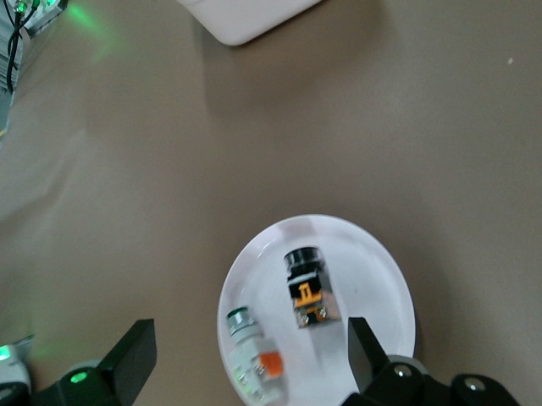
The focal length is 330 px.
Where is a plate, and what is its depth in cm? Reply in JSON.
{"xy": [369, 287], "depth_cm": 28.4}
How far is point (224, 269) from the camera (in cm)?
37.1
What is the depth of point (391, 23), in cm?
36.5
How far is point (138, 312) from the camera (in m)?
0.413
